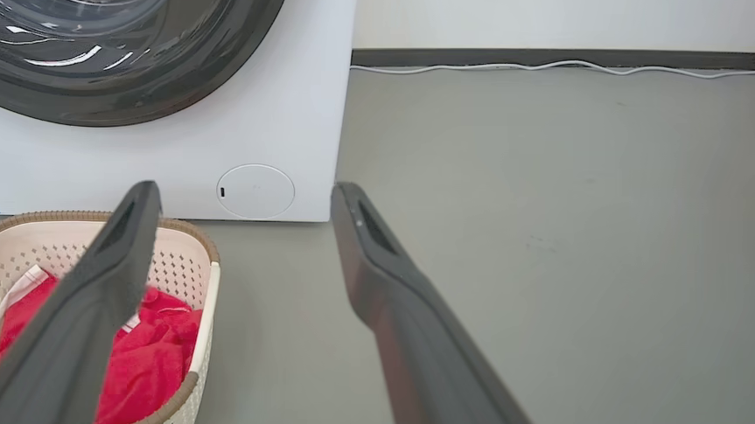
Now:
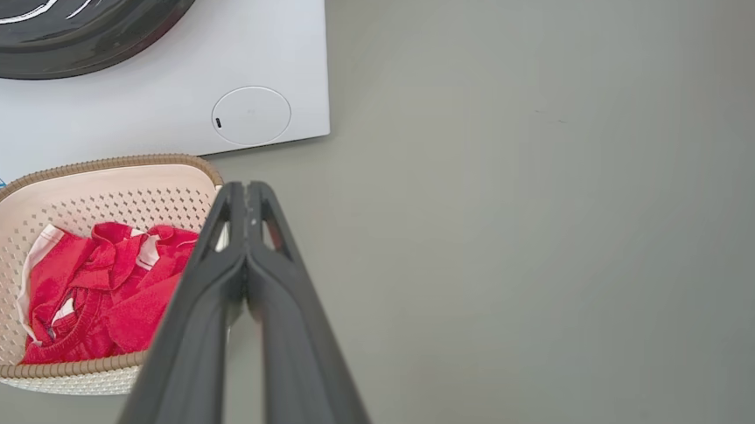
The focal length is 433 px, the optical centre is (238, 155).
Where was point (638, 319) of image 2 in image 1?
out of view
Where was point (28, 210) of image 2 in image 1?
[18, 247]
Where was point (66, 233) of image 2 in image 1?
[50, 277]
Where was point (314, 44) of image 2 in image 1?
[328, 134]
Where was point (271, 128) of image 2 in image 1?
[273, 205]
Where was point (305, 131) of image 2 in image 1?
[305, 215]
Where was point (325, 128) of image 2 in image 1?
[324, 216]
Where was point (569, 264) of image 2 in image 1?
[550, 401]
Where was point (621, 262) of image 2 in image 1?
[601, 408]
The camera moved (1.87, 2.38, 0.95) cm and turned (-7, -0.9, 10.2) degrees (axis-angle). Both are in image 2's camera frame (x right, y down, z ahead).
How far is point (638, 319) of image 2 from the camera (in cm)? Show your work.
Match in image 1: out of view, so can't triangulate
Depth by eye: about 37.1 cm
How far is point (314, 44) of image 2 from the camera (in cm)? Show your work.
Match in image 1: (328, 134)
Lens distortion: small
With the camera's turn undone = (328, 134) rotated by (7, 0.9, -10.2) degrees = (327, 64)
Shift in y = 64 - 44 = 20 px
Pixels from centre = 64 - 155 = -91 px
Depth = (focal length * move down - pixels from centre * move ahead) / shift = (433 * 2.38 - (-91) * 0.95) / 20 = (1030.54 - (-86.45)) / 20 = 1116.99 / 20 = 55.8 cm
